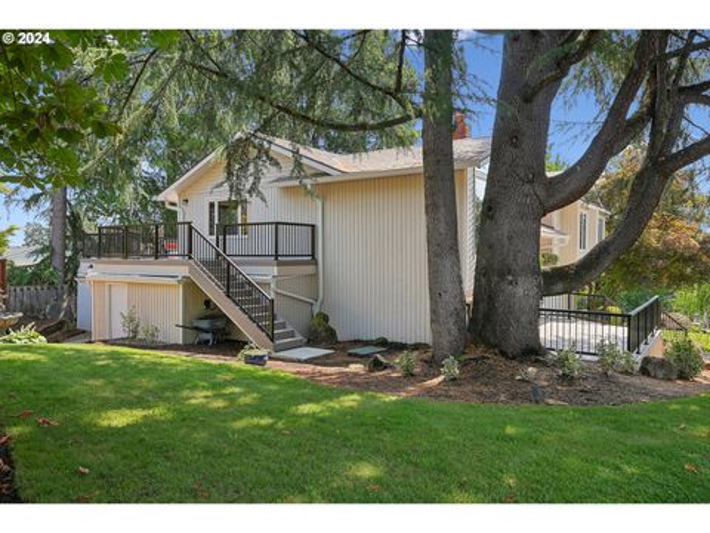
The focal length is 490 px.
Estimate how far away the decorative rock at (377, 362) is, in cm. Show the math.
Endpoints: (367, 365), (391, 365)
Real size ≈ 38.8 cm
Size in pixels = 391 − 367 = 24 px
Distance from the camera = focal length × real size / size in pixels = 490 × 38.8 / 24 = 792.2 cm
